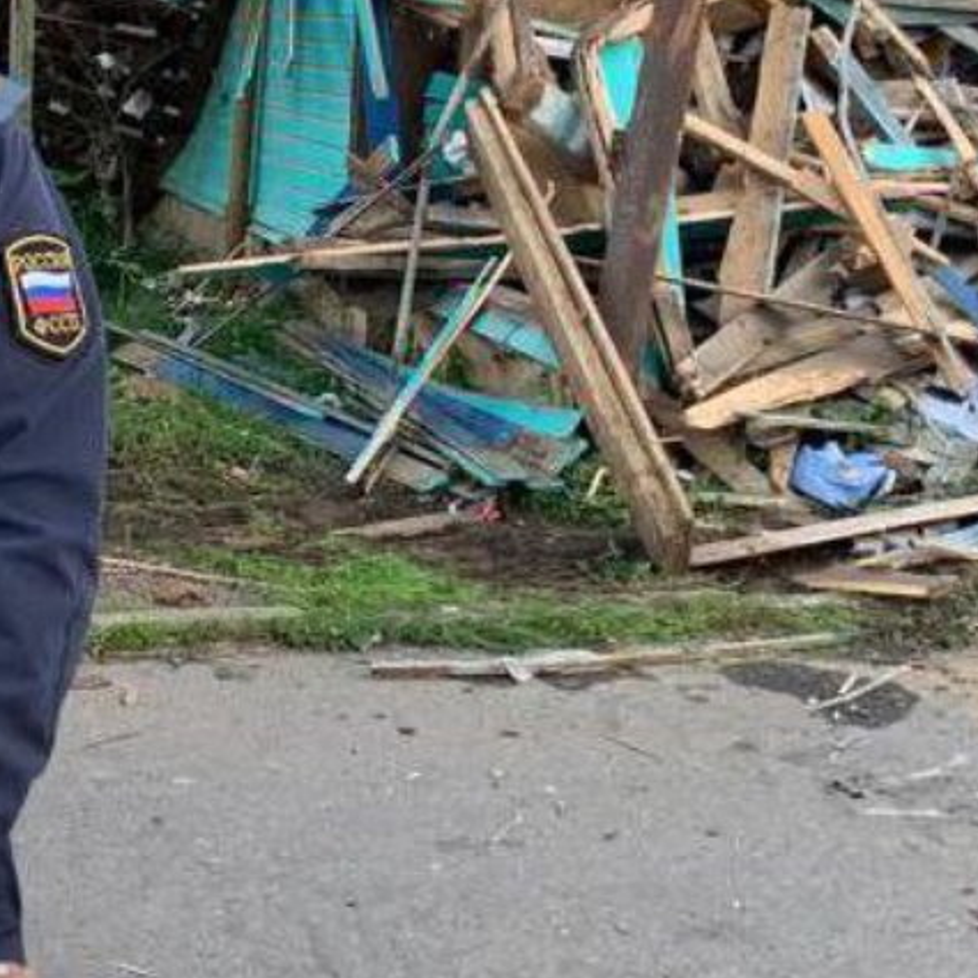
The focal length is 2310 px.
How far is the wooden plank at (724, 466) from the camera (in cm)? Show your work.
Edges: (688, 429), (773, 494)
Physical size ≈ 36.2 cm
Size in pixels = sqrt((773 - 688)^2 + (494 - 429)^2) = 107 px
Depth = focal length * physical size / size in pixels = 2310 * 36.2 / 107 = 781.5 cm
